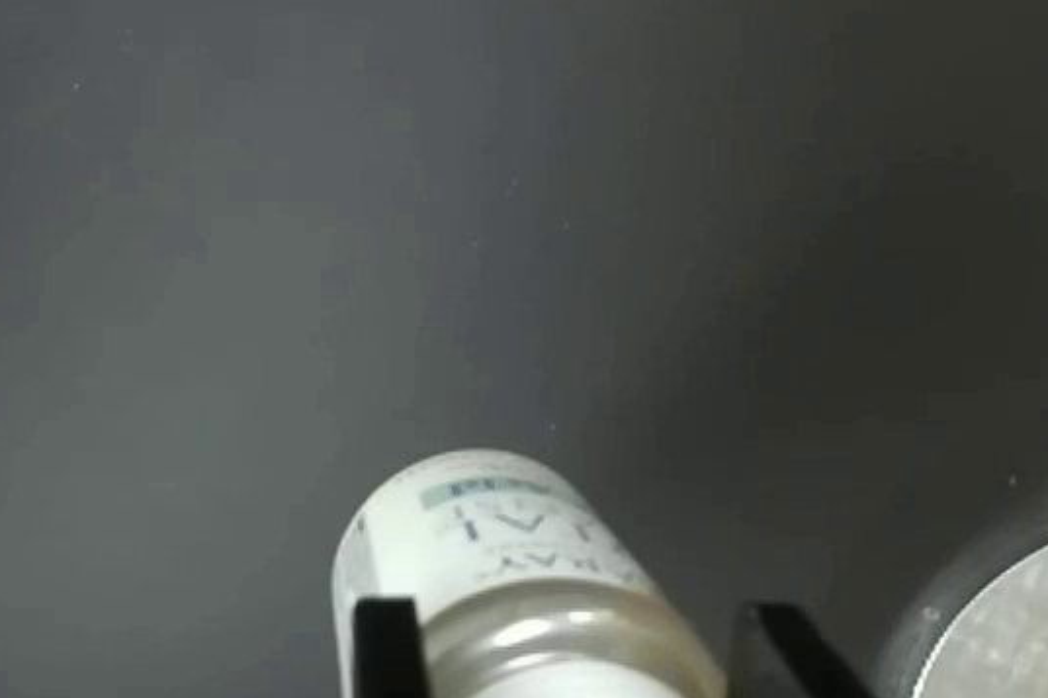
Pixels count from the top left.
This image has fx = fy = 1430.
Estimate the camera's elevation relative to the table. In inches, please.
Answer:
It's 17.3 inches up.
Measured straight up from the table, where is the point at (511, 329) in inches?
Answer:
It's 0.0 inches up.
